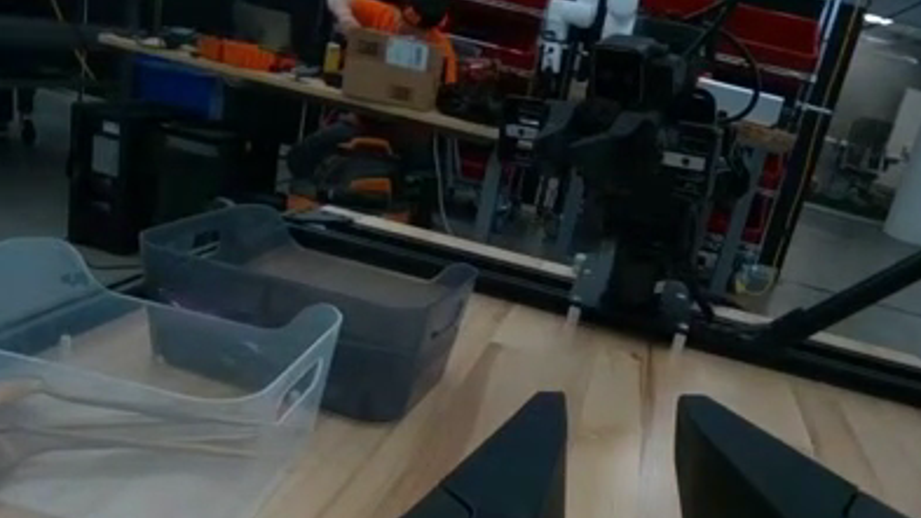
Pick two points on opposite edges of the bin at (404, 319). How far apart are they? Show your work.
Actual size ≈ 19.8 cm
Edge pixels: (144, 264), (448, 353)
Size in pixels = √((448 − 144)² + (353 − 264)²) = 317 px
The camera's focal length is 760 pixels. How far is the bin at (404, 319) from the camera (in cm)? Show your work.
Depth = focal length × actual size / size in pixels = 760 × 19.8 / 317 = 47.5 cm
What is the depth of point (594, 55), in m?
0.599
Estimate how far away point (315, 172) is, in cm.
278.3
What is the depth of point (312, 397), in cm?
42.1
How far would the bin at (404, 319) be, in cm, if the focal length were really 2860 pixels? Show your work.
Depth = focal length × actual size / size in pixels = 2860 × 19.8 / 317 = 178.6 cm
